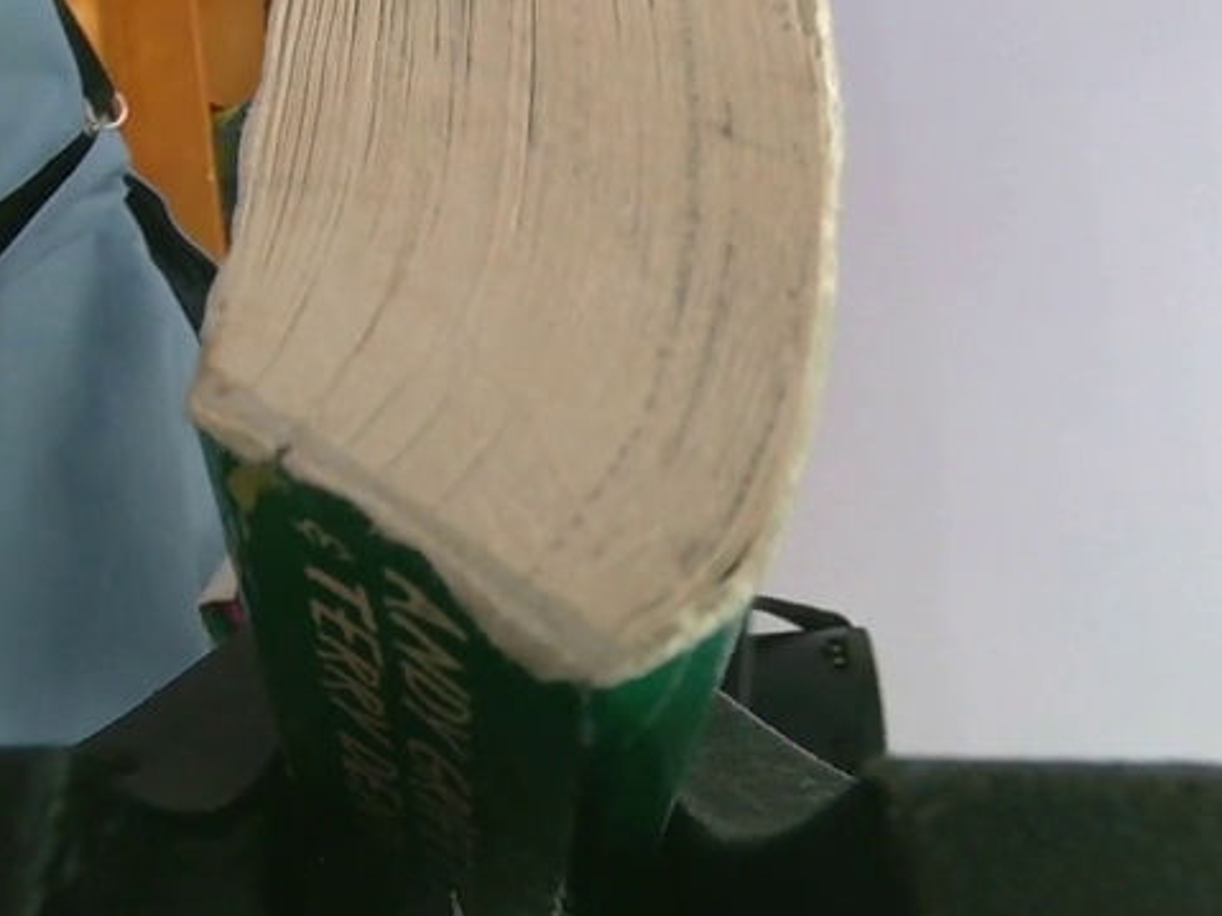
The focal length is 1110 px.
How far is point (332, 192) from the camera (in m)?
0.061
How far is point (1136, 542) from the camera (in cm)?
77.1
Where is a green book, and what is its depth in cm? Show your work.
Location: (516, 332)
Opposite edges: (191, 410), (811, 437)
Span in the image = √((811 - 191)² + (437 - 410)²) = 621 px
Physical span ≈ 3.2 cm
Depth = focal length × physical span / span in the image = 1110 × 3.2 / 621 = 5.7 cm
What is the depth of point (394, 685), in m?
0.063
